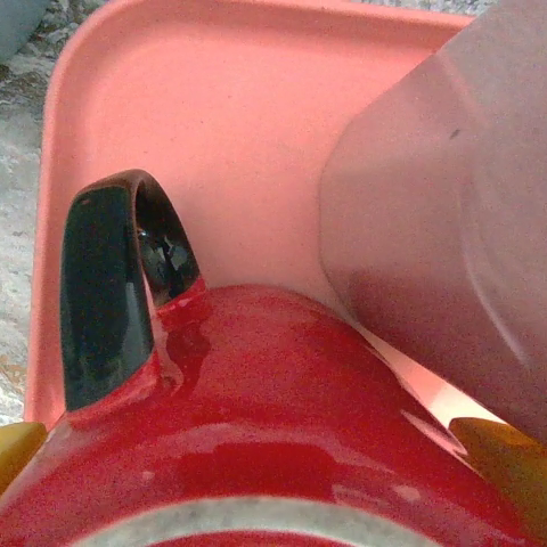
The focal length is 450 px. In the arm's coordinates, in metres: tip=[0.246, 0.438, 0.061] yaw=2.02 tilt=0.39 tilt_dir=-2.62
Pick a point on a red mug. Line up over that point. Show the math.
Red mug: pixel (264, 422)
Where the gripper would land: (250, 388)
Error right in the image ≈ 0.004 m
Error up in the image ≈ 0.022 m, ignoring height (the point only appears below the landing spot because of the viewpoint)
Image right, in the arm's axes = (cos(yaw), sin(yaw)) = (cos(2.02), sin(2.02)) = (-0.434, 0.901)
Image up, in the arm's axes = (-sin(yaw), cos(yaw)) = (-0.901, -0.434)
Move = error right × image right + error up × image up = 0.004 × (-0.434, 0.901) + 0.022 × (-0.901, -0.434) = (-0.022, -0.006) m
New position = tip + move = (0.246, 0.438) + (-0.022, -0.006) = (0.224, 0.432) m
Length of the move = √((-0.022)² + (-0.006)²) = 0.023 m
Lined up before the move (within 0.02 m)? 0.023 ≥ 0.02, so no
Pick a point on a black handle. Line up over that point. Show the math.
Black handle: pixel (105, 298)
Where the gripper would land: (250, 388)
Error right in the image ≈ -0.019 m
Error up in the image ≈ 0.034 m
Image right, in the arm's axes = (cos(yaw), sin(yaw)) = (cos(2.02), sin(2.02)) = (-0.434, 0.901)
Image up, in the arm's axes = (-sin(yaw), cos(yaw)) = (-0.901, -0.434)
Move = error right × image right + error up × image up = -0.019 × (-0.434, 0.901) + 0.034 × (-0.901, -0.434) = (-0.022, -0.032) m
New position = tip + move = (0.246, 0.438) + (-0.022, -0.032) = (0.224, 0.406) m
Length of the move = √((-0.022)² + (-0.032)²) = 0.039 m
Lined up before the move (within 0.02 m)? 0.039 ≥ 0.02, so no
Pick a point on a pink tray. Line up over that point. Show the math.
Pink tray: pixel (252, 91)
Where the gripper would land: (250, 388)
Error right in the image ≈ 0.003 m
Error up in the image ≈ 0.084 m
Image right, in the arm's axes = (cos(yaw), sin(yaw)) = (cos(2.02), sin(2.02)) = (-0.434, 0.901)
Image up, in the arm's axes = (-sin(yaw), cos(yaw)) = (-0.901, -0.434)
Move = error right × image right + error up × image up = 0.003 × (-0.434, 0.901) + 0.084 × (-0.901, -0.434) = (-0.077, -0.034) m
New position = tip + move = (0.246, 0.438) + (-0.077, -0.034) = (0.169, 0.404) m
Length of the move = √((-0.077)² + (-0.034)²) = 0.084 m
Lined up before the move (within 0.02 m)? 0.084 ≥ 0.02, so no
